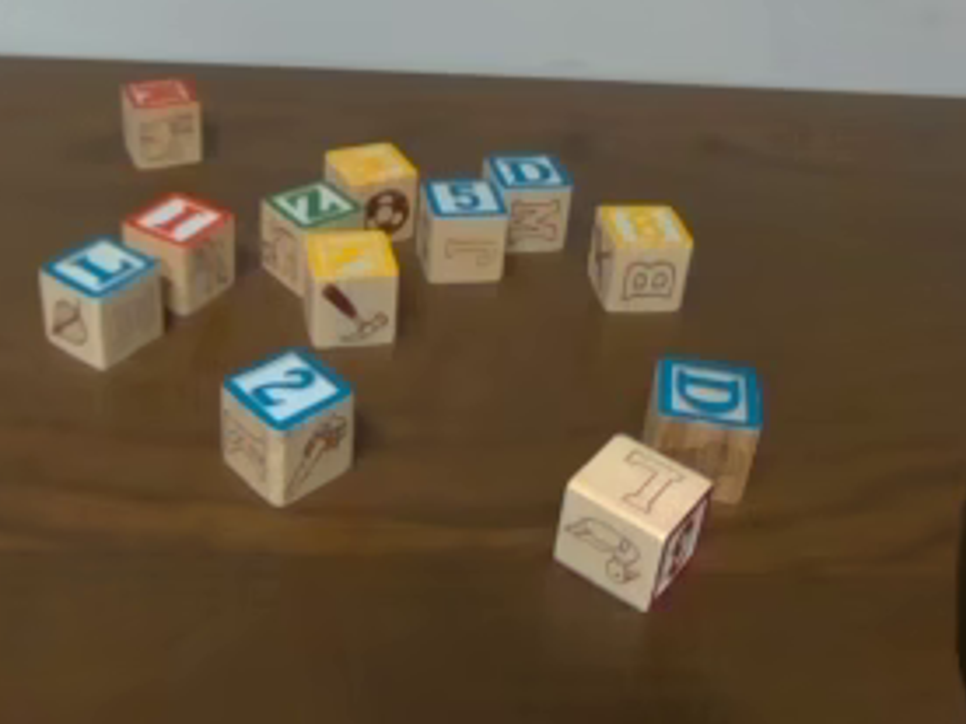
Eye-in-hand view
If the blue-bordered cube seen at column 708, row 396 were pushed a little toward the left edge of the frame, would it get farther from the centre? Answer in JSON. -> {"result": "no"}
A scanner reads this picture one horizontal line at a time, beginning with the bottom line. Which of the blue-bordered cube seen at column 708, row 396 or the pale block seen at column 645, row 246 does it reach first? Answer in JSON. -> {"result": "the blue-bordered cube"}
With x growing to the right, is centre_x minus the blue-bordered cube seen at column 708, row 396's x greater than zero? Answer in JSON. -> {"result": "no"}
